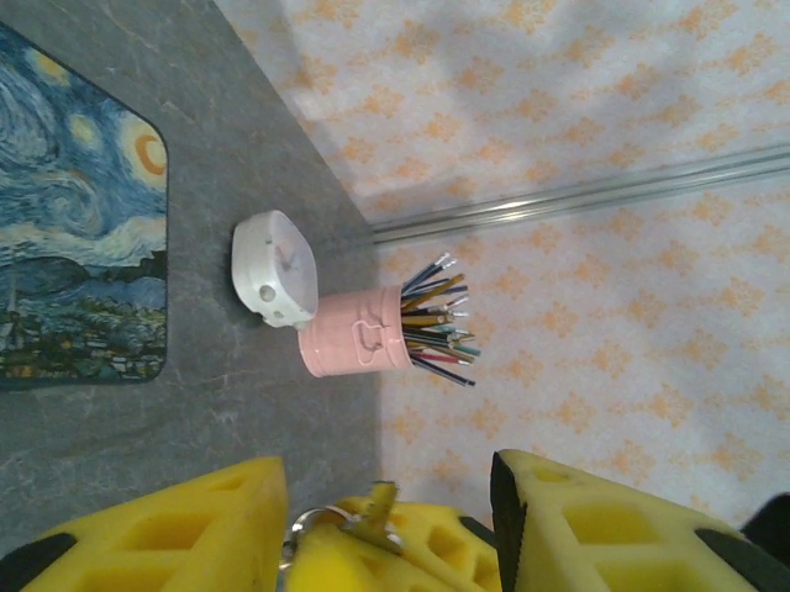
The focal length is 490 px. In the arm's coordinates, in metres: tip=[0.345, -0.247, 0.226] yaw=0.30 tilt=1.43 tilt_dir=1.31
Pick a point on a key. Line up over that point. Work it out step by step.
Key: at (369, 509)
Spot straight below the gripper: left of the picture
Error right in the picture ~ 0.028 m
Error up in the picture ~ -0.002 m
Picture right, in the arm's axes = (cos(yaw), sin(yaw)) = (cos(0.30), sin(0.30)) = (0.955, 0.296)
Picture up, in the arm's axes = (-sin(yaw), cos(yaw)) = (-0.296, 0.955)
Move = error right * picture right + error up * picture up = 0.028 * (0.955, 0.296) + (-0.002) * (-0.296, 0.955) = (0.027, 0.006) m
Goal = tip + move = (0.345, -0.247) + (0.027, 0.006) = (0.372, -0.241) m
Length of the move = sqrt(0.027**2 + 0.006**2) = 0.028 m
Lined up already (within 0.02 m)? 0.028 >= 0.02, so no
